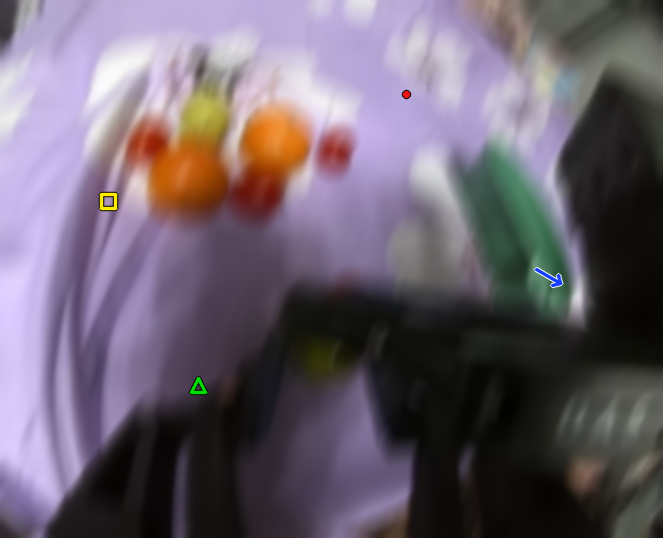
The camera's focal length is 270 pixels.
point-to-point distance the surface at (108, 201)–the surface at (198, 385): 4.0 in
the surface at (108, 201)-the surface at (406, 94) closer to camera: the surface at (108, 201)
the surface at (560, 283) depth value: 10.5 in
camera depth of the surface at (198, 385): 4.1 in
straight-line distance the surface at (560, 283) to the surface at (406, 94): 13.2 in
